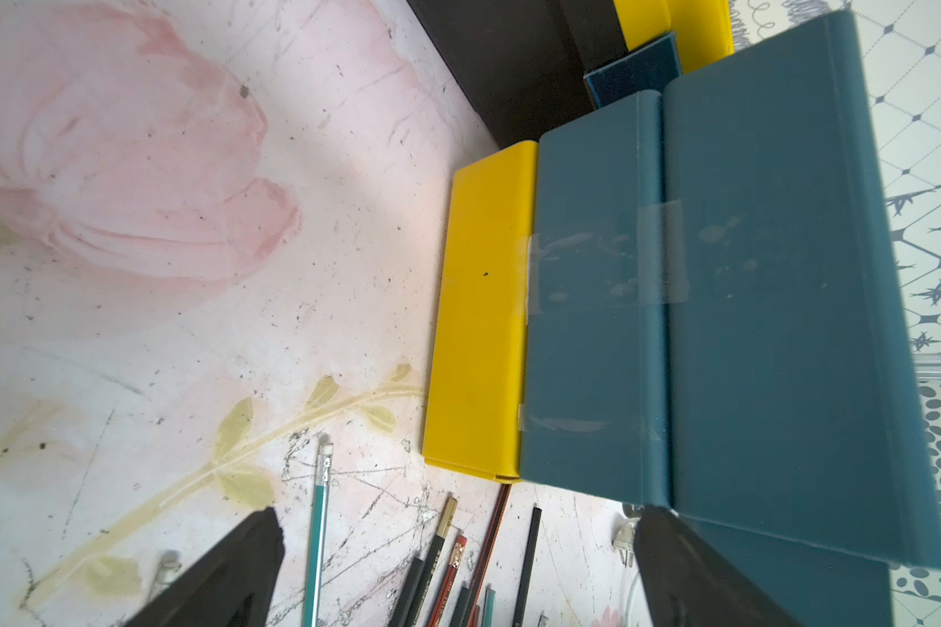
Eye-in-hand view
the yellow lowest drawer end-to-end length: 20.2 centimeters
